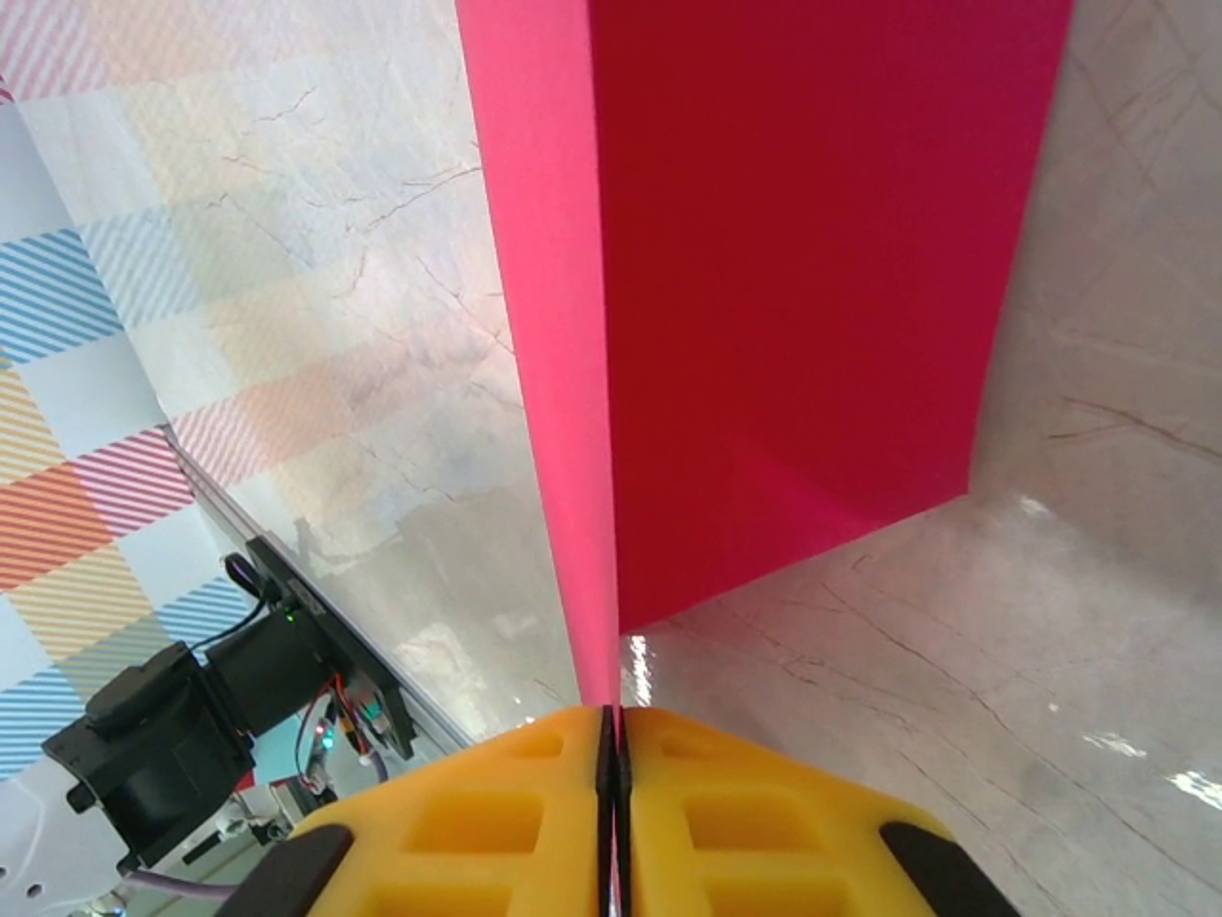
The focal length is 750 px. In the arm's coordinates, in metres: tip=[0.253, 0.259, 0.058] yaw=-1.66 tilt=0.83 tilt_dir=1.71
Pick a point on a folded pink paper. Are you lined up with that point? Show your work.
Folded pink paper: pixel (800, 285)
Going straight down, the gripper lands at: (834, 555)
Gap right in the picture ≈ 0.002 m
Gap up in the picture ≈ 0.054 m
Picture right, in the arm's axes = (cos(yaw), sin(yaw)) = (cos(-1.66), sin(-1.66)) = (-0.089, -0.996)
Picture up, in the arm's axes = (-sin(yaw), cos(yaw)) = (0.996, -0.089)
Move = gap right · picture right + gap up · picture up = 0.002 · (-0.089, -0.996) + 0.054 · (0.996, -0.089) = (0.054, -0.007) m
Target = tip + move = (0.253, 0.259) + (0.054, -0.007) = (0.307, 0.252) m
Distance to move = √(0.054² + (-0.007)²) = 0.054 m
Lined up (within 0.02 m)? 0.054 ≥ 0.02, so no
